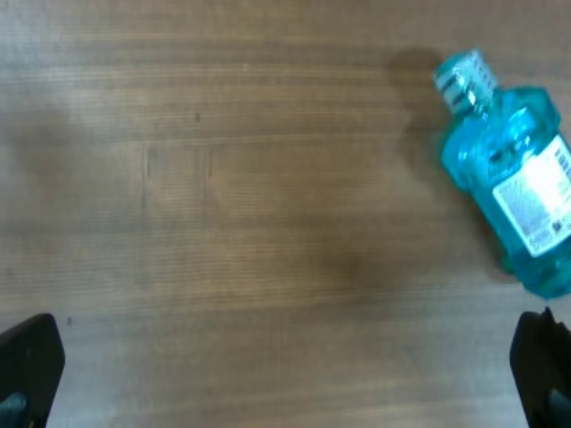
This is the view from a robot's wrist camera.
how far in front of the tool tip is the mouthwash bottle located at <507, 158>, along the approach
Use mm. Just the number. 178
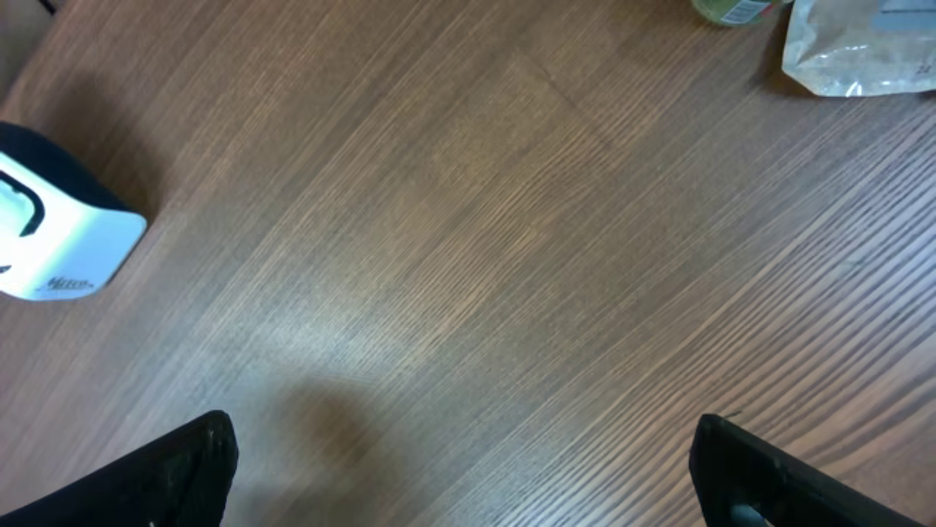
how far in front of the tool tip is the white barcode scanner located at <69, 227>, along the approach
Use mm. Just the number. 221
